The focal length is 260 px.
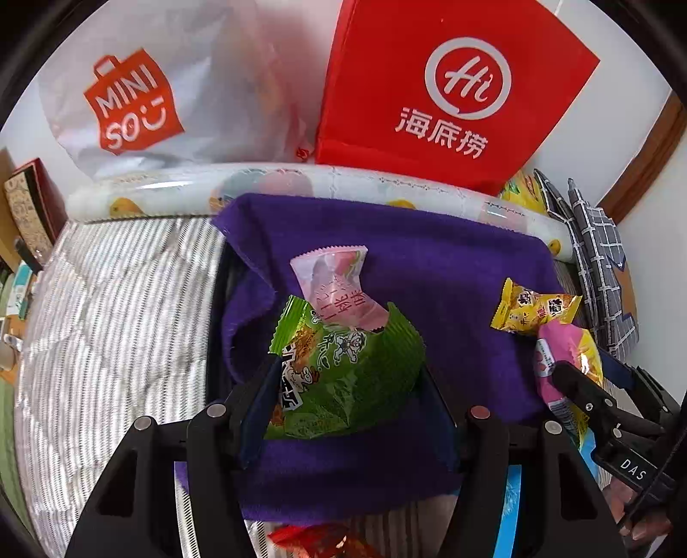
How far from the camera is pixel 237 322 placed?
0.446ft

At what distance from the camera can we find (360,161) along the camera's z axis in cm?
23.9

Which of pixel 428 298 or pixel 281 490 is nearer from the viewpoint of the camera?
pixel 281 490

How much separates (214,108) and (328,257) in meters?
0.147

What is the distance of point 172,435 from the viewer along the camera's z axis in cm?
6.1

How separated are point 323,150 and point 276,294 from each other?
152 mm

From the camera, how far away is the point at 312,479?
0.404ft

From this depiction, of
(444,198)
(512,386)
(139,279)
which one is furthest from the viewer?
(444,198)

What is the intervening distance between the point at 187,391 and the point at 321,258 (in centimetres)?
12.6

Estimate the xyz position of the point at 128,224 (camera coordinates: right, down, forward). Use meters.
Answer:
(-0.209, -0.064, 0.179)

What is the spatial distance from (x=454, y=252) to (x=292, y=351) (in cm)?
19.1

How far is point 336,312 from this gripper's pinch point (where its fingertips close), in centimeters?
4.0

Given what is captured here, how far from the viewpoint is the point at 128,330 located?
0.467 ft

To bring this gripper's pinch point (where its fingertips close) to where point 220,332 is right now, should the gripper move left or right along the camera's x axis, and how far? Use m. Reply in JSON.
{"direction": "left", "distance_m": 0.069}

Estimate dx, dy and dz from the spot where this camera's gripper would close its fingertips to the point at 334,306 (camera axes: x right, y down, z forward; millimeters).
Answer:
(-9, -26, 33)

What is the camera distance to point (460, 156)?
23.0cm

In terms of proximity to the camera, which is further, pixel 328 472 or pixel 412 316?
pixel 412 316

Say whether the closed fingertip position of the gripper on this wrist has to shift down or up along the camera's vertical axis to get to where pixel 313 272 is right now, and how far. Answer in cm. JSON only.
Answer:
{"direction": "up", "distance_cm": 4.7}

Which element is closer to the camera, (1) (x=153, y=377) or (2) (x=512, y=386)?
(1) (x=153, y=377)

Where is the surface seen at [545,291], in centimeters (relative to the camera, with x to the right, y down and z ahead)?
(22.3, 0.0, 23.9)

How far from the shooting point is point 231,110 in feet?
0.503

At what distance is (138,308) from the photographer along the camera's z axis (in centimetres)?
15.2

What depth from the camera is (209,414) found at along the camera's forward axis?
0.221 ft

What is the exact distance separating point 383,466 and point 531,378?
0.534ft

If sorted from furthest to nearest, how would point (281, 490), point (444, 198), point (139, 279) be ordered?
1. point (444, 198)
2. point (139, 279)
3. point (281, 490)

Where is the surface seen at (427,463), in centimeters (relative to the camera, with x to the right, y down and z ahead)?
(5.1, 11.1, 14.0)

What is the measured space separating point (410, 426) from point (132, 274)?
24.1 centimetres
